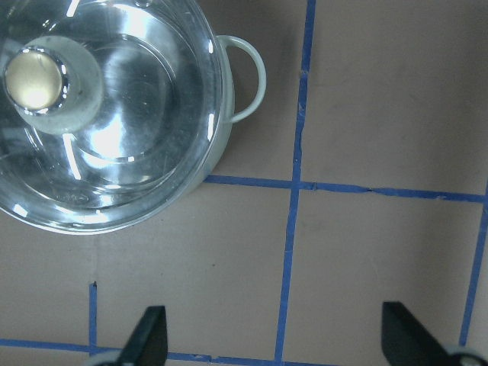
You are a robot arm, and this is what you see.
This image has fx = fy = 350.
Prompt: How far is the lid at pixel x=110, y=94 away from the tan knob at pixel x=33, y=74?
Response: approximately 0.155 meters

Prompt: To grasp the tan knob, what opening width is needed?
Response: approximately 0.037 meters

